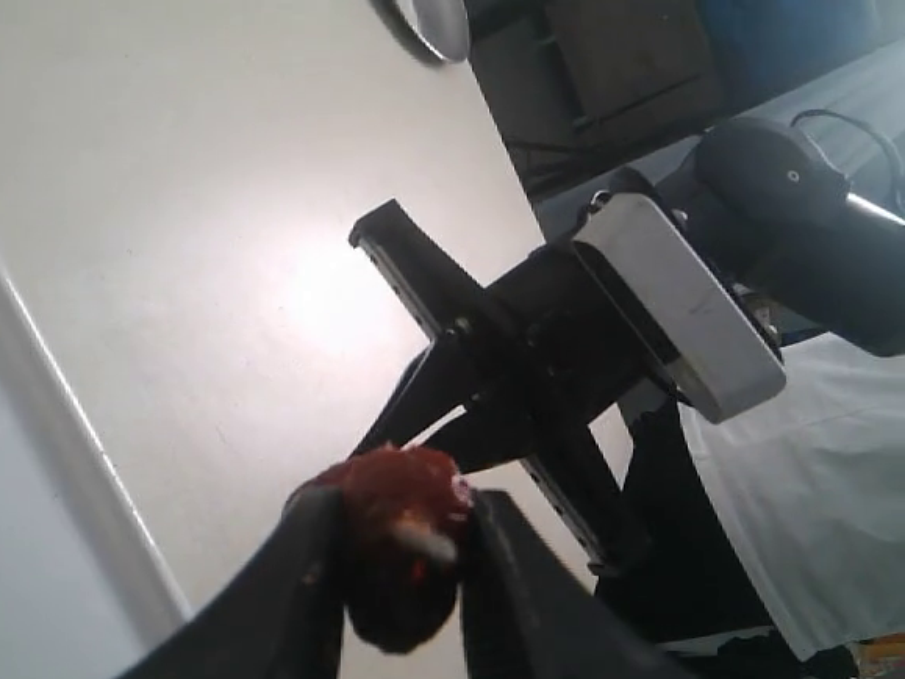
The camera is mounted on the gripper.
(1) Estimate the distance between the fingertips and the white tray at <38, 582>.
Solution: Estimated at 21.6cm.
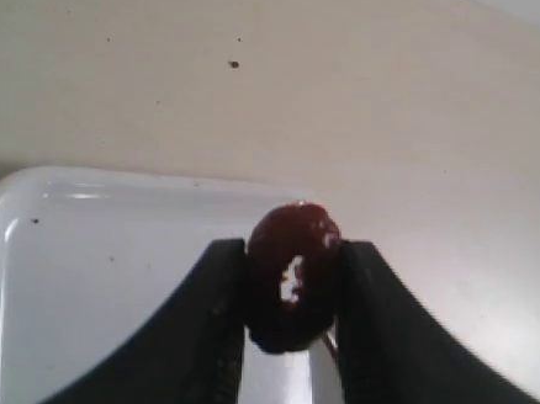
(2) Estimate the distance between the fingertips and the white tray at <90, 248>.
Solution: Estimated at 16.8cm.
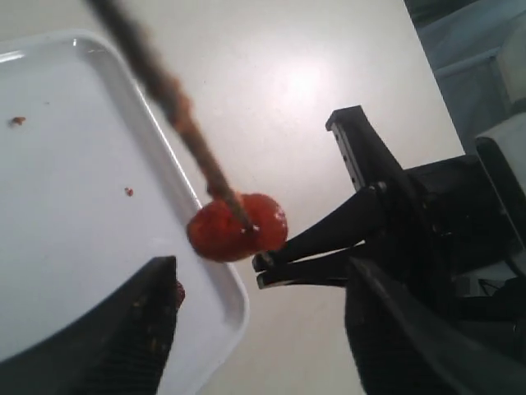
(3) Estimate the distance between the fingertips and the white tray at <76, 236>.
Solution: Estimated at 18.2cm.
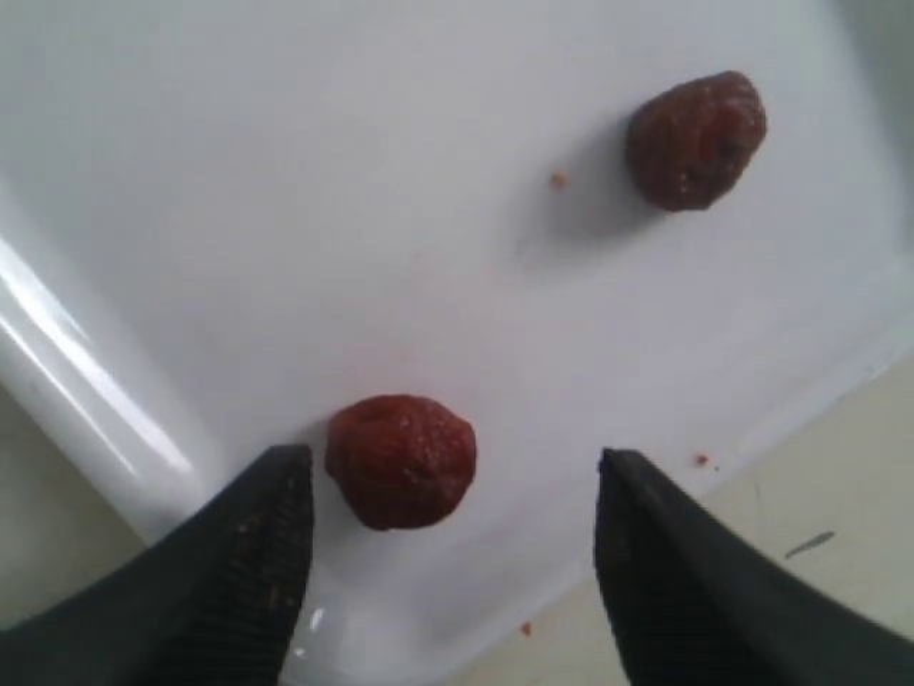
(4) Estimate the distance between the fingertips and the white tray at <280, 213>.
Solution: Estimated at 6.3cm.
